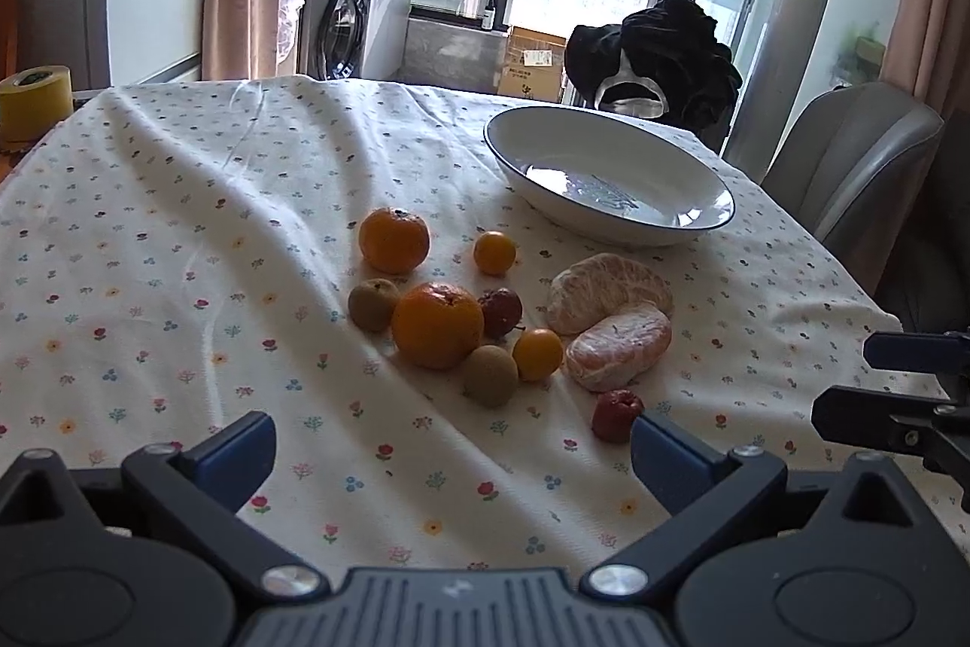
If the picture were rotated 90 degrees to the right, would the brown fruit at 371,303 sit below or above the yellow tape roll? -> Below.
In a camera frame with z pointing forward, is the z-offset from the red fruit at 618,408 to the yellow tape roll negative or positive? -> Positive.
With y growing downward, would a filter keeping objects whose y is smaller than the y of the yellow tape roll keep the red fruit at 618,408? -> No.
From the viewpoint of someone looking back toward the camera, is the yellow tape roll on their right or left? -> Right.
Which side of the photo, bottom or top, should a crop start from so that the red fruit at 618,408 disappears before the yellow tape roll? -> Bottom.
